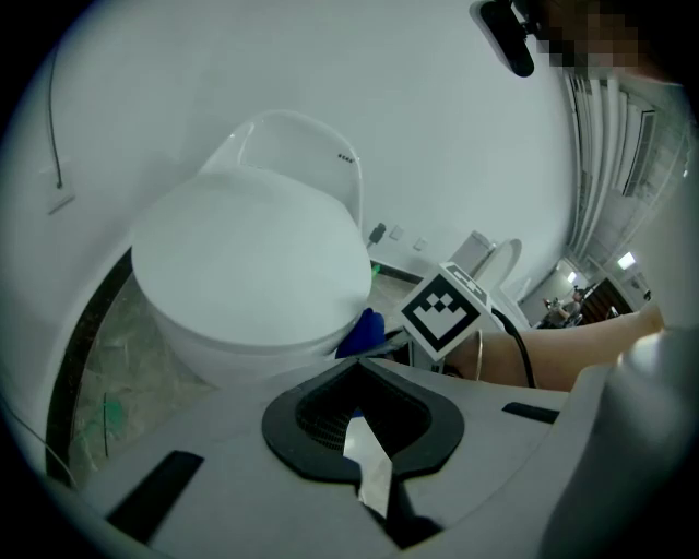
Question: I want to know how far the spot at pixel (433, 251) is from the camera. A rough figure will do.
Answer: 51 inches

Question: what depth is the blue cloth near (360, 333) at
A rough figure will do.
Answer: 9 inches

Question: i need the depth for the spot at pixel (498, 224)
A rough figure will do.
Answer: 50 inches

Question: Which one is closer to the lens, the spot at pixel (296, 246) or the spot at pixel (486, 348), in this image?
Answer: The spot at pixel (486, 348)

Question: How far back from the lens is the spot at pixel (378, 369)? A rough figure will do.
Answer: 4 inches

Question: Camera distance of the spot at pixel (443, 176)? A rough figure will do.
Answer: 34 inches

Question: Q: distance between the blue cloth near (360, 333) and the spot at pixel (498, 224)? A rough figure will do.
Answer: 74 inches

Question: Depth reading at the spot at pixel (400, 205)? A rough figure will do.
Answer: 38 inches

